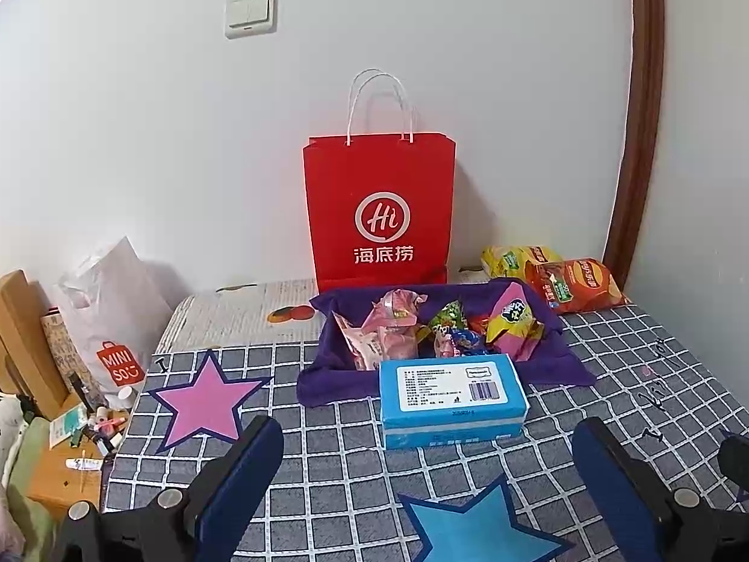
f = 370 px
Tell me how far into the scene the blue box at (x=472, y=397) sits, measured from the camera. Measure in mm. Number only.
386
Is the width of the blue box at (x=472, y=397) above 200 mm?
nope
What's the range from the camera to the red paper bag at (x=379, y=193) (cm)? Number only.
52.9
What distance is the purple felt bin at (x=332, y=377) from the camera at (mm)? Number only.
434
